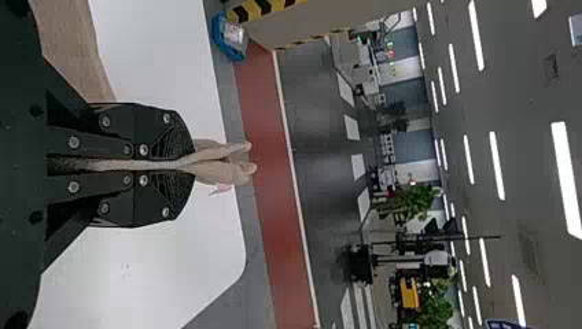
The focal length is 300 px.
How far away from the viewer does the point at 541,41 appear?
324.7 centimetres

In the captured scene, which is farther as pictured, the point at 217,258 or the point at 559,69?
the point at 559,69

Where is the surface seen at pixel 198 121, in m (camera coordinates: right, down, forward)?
(-0.143, -0.062, 0.439)

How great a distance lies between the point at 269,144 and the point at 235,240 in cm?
225.1

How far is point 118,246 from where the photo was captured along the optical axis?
0.290 metres

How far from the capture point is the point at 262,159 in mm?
2542

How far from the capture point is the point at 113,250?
0.934ft

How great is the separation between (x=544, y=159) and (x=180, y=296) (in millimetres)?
4551

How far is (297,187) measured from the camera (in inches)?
124.28

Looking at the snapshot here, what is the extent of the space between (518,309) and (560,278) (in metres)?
2.111

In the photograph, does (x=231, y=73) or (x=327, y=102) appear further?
(x=327, y=102)

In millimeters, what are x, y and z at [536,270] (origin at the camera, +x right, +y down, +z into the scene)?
(3553, 1591, 4363)

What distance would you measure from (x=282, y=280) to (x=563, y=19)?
355.8 cm

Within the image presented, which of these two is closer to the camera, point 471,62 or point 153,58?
point 153,58

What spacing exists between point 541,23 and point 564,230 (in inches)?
92.46

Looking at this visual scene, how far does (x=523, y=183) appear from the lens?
171.12 inches

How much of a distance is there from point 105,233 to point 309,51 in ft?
15.258

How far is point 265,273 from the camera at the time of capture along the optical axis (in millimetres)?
2268

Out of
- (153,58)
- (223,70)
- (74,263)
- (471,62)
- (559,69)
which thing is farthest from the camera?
(471,62)

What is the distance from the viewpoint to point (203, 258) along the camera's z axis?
1.315 ft

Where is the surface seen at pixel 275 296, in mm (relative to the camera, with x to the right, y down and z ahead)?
(-161, 1061, 2356)

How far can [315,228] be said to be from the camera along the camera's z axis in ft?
11.461

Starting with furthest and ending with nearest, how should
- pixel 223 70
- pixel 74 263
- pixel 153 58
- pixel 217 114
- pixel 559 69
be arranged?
pixel 559 69 > pixel 223 70 > pixel 217 114 > pixel 153 58 > pixel 74 263
